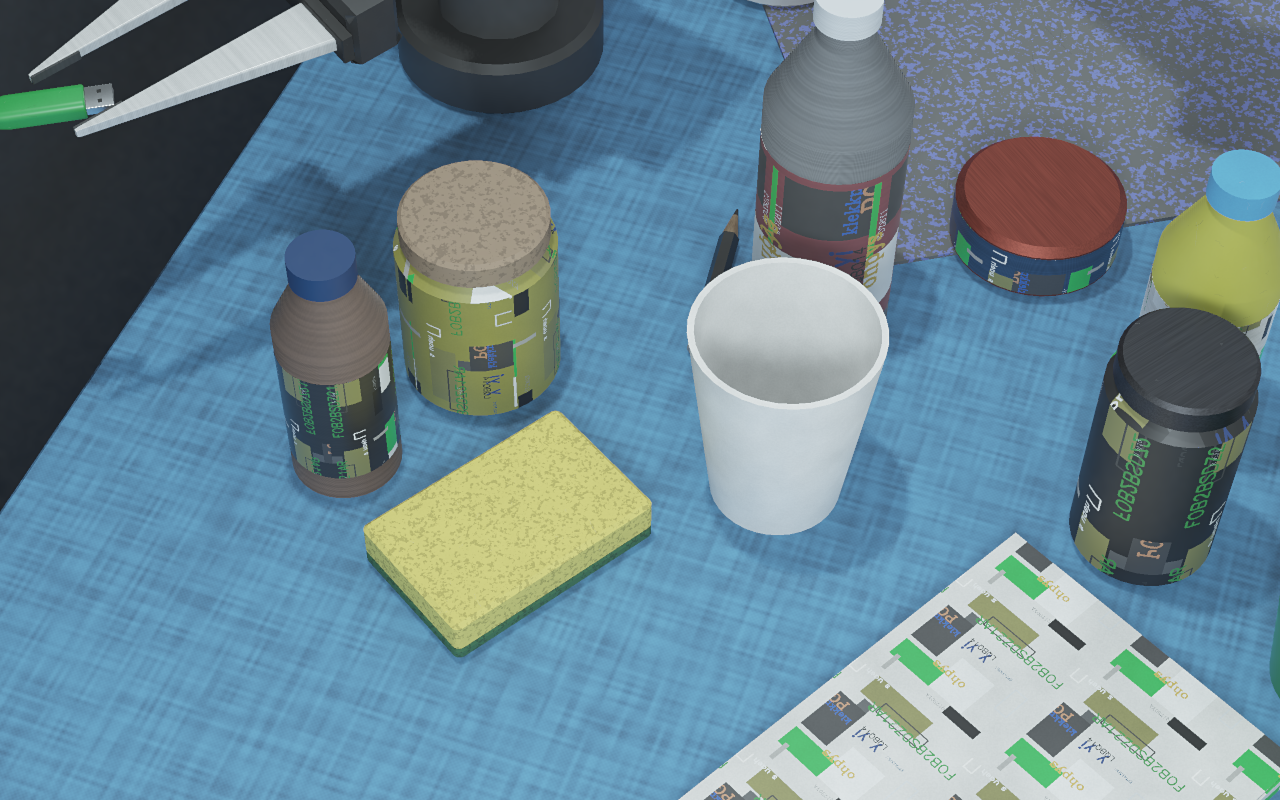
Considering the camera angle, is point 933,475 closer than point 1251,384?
No

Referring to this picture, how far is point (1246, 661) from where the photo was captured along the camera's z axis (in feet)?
3.390

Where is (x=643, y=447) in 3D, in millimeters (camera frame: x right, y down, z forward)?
(2, 22, 1107)

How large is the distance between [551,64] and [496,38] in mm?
33

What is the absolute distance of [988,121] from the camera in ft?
4.092

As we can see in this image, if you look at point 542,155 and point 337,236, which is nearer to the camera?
point 337,236

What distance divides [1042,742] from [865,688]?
0.255 feet

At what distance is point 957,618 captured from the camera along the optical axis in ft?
3.389

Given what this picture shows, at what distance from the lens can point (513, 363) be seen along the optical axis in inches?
42.81

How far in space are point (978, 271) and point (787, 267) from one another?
0.164 m

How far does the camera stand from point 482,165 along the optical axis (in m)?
1.077

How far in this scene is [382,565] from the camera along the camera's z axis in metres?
1.048

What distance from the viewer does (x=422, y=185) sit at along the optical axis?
1.069m

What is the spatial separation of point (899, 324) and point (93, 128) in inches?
15.82

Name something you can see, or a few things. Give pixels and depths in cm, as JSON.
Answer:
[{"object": "can", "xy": [1037, 216], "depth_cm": 115.4}, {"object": "bottle", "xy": [836, 149], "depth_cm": 103.5}]

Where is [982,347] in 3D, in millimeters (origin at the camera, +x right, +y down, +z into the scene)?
(167, -26, 1149)

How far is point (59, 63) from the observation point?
3.312 feet

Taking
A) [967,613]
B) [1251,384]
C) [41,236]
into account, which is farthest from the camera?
[41,236]
